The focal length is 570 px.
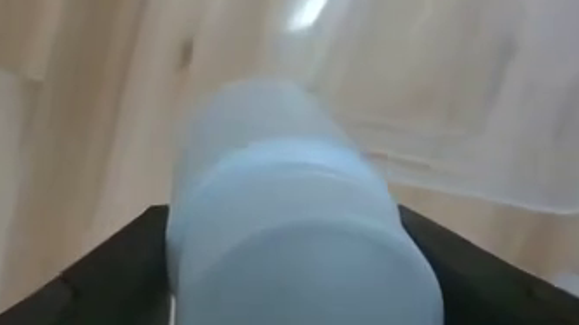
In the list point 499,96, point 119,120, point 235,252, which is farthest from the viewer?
point 499,96

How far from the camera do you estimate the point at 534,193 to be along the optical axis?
318mm

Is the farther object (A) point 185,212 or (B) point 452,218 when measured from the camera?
(B) point 452,218

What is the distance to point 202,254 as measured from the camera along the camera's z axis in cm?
7.5

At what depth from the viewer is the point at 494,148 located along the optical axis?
304mm

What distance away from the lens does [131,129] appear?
0.25 meters

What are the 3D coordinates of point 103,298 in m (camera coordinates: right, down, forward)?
(-0.023, 0.016, 0.067)

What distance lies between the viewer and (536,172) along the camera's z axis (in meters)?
0.31

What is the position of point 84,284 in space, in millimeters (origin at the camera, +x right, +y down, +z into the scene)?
(-26, 15, 70)

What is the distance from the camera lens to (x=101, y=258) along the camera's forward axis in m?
0.08

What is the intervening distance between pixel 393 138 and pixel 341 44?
5.5 cm

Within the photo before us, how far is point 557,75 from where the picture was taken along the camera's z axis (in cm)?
30.1

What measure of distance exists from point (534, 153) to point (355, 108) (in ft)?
0.34

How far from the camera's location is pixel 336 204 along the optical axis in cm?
7.6

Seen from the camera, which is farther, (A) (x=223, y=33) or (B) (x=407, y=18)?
(B) (x=407, y=18)

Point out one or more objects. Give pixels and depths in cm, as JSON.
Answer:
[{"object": "bottle", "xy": [299, 275], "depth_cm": 7.4}]

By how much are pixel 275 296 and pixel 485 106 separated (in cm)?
24.7

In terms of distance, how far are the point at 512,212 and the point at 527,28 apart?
0.317 feet
